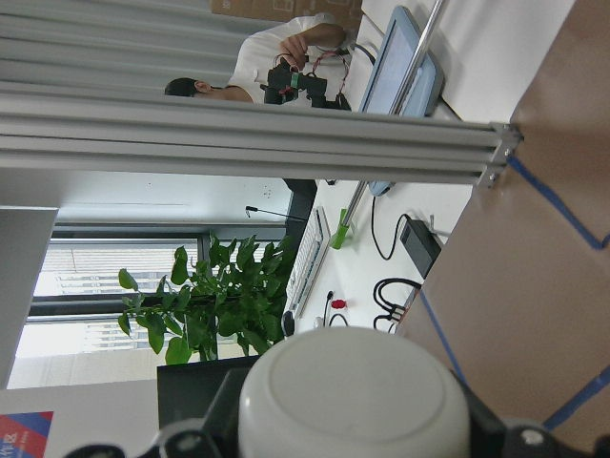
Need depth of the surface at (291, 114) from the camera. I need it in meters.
Approx. 0.389 meters.

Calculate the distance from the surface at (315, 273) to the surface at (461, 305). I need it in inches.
Approx. 32.0 inches.

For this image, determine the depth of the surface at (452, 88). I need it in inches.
Approx. 27.5 inches.

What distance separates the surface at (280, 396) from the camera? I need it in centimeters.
Approx. 11.3 centimeters.

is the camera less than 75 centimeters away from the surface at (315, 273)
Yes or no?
No.

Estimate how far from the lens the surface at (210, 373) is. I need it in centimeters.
Approx. 96.3 centimeters.

